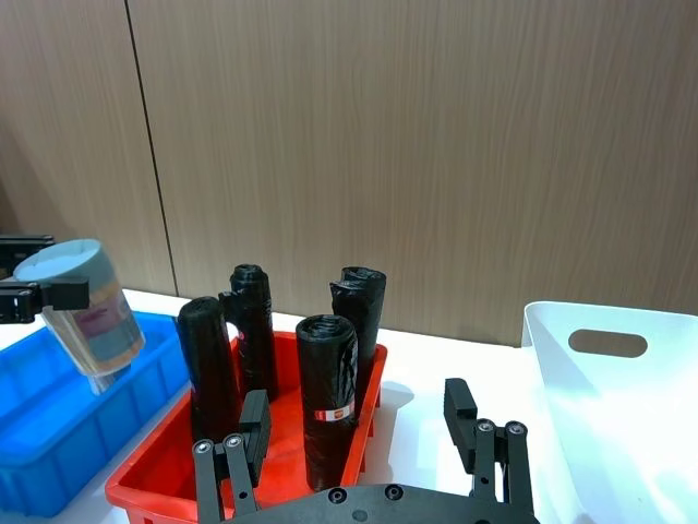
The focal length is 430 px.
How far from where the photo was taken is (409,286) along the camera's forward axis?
611mm

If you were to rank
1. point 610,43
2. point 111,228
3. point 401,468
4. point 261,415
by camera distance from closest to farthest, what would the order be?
point 261,415
point 401,468
point 610,43
point 111,228

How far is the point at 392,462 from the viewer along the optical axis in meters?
0.42

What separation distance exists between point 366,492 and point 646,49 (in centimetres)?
52.0

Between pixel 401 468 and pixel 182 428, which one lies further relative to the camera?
pixel 401 468

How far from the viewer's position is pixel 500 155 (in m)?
0.51

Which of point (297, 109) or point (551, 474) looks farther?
point (297, 109)

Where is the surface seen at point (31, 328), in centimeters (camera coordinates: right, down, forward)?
(-49.6, 10.3, 66.7)

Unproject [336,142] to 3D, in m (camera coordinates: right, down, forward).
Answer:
(-0.014, -0.160, 0.573)

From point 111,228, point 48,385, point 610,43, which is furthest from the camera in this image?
point 111,228

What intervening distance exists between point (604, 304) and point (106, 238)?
2.584 ft

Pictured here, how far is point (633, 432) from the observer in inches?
17.30

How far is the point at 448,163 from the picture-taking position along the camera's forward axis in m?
0.54

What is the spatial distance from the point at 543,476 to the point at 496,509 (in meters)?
0.26

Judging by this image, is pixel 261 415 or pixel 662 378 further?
pixel 662 378

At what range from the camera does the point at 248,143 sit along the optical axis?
613mm

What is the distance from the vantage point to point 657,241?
491 mm

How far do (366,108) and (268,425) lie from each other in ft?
1.55

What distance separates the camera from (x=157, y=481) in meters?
0.35

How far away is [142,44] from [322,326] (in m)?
0.53

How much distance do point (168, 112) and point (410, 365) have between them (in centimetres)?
50.5

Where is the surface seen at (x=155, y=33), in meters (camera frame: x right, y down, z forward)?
(-0.269, -0.322, 0.597)

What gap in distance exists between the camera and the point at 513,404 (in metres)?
0.48
